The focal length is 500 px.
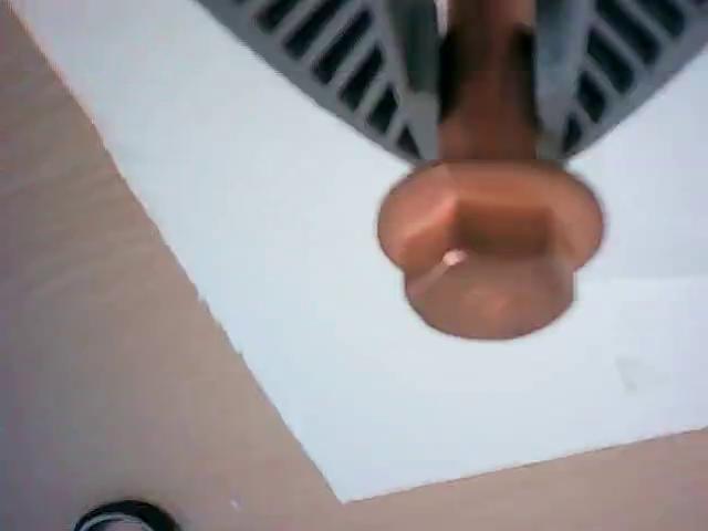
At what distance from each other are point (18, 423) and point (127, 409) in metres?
0.044

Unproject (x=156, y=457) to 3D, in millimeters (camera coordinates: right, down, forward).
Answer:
(-85, 91, 232)

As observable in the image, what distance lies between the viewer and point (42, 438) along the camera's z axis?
0.220 meters

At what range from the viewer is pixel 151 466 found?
23.0 cm

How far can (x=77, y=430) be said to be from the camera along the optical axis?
0.226 metres

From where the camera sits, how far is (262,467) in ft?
0.803

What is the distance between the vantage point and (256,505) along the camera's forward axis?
0.779 feet

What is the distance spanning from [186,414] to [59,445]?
5.4cm

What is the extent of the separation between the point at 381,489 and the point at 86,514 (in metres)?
0.134

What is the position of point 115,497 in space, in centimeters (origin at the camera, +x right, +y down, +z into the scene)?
(-9.9, 10.4, 22.1)

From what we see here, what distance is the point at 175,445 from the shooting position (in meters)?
0.236

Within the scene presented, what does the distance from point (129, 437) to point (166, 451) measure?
18 mm

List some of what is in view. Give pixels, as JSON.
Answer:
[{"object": "copper bolt", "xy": [489, 242]}]

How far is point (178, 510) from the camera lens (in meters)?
0.227

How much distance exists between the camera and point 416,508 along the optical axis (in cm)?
25.9
